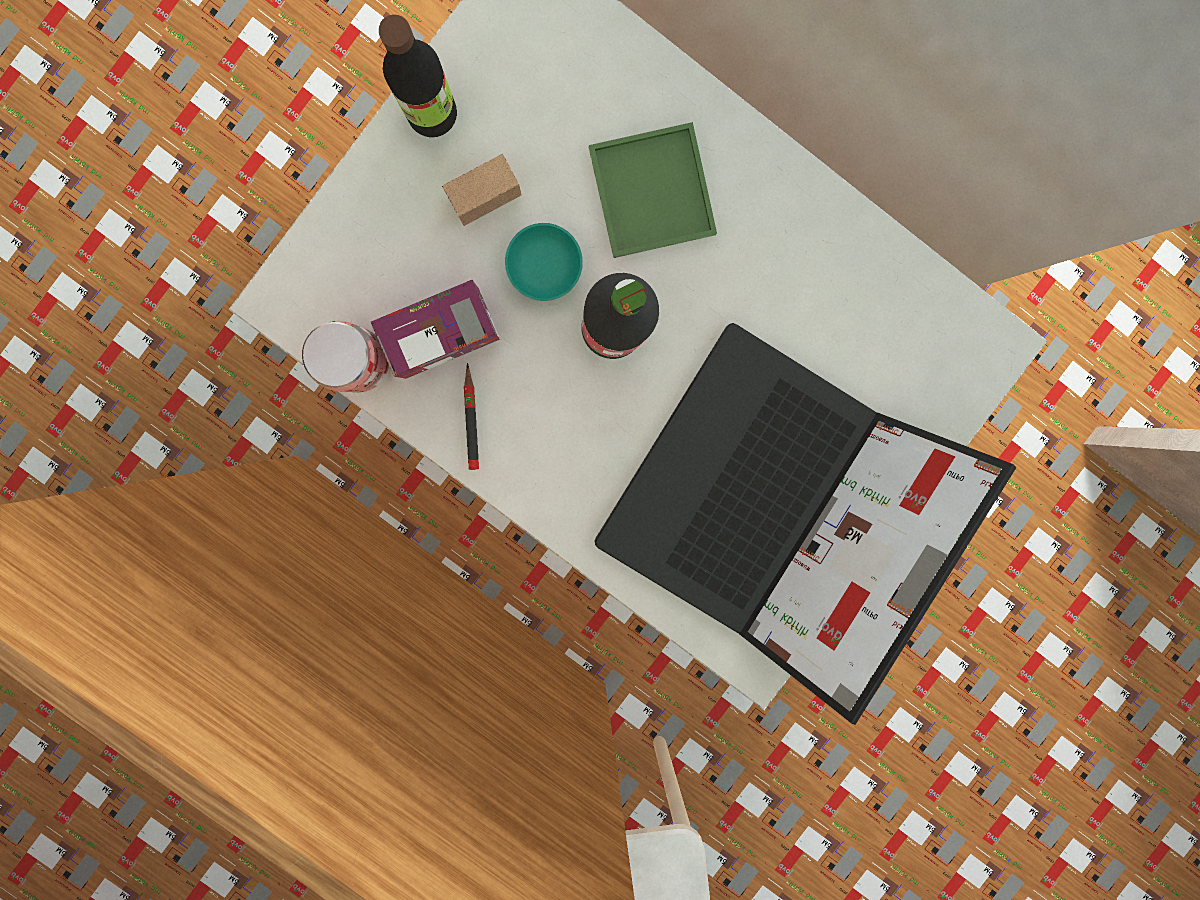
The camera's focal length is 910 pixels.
(1) what is distance of the tray at (652, 190) to the camera
Report lengths in mm.
Solution: About 1090 mm.
(2) How far apart are the bowl at (543, 261) and pixel (709, 856) in real space, point to point? Report lengths in mm.
Solution: About 1502 mm.
(3) Say the depth of the bottle at (416, 79). Report lengths in mm.
Solution: About 920 mm.
(4) how far away is pixel (506, 179) from the camera in this shot
Report lengths in mm.
Solution: About 1033 mm.
(5) Please report the distance between the lens and pixel (468, 306). Report lengths in mm.
Solution: About 1015 mm.
(6) Measure how far the tray at (652, 190) and the bottle at (416, 79) are from each other. Report lengths in mm.
Solution: About 309 mm.
(7) For this image, determine the depth of the box at (435, 330). Report lengths in mm.
Solution: About 1015 mm.
